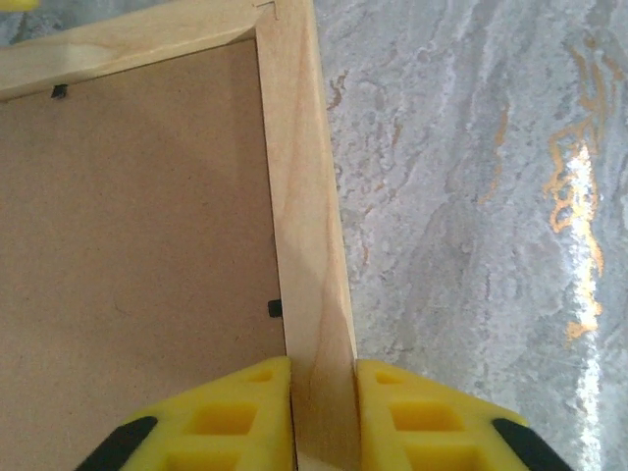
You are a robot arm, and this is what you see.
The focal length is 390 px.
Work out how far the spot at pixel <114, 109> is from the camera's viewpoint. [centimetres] 11.8
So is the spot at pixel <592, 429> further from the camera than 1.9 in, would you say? Yes
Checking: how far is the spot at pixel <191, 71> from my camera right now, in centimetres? 11.4
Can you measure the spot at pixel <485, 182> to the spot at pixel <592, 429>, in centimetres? 6.4
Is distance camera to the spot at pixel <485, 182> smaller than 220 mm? Yes
